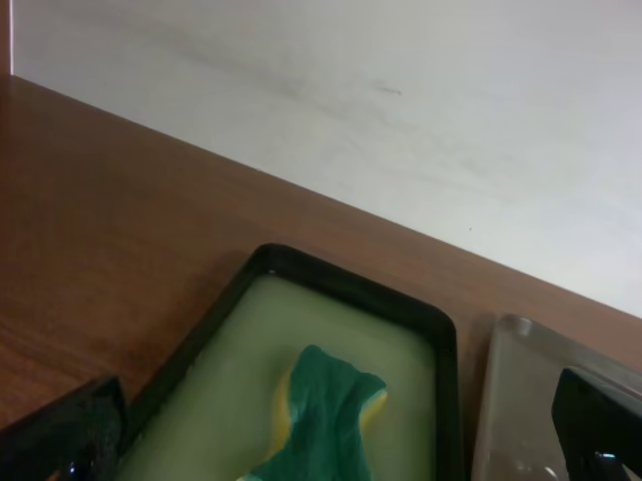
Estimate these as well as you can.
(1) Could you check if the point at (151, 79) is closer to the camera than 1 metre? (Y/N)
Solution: Y
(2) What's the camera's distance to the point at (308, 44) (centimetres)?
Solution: Roughly 56.7 centimetres from the viewpoint.
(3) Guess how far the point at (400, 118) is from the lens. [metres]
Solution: The point at (400, 118) sits about 0.581 metres away.
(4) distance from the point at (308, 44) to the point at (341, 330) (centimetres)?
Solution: roughly 38.5 centimetres
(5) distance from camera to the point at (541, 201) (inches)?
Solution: About 23.1 inches from the camera.
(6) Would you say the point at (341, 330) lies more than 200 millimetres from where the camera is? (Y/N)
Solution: Y
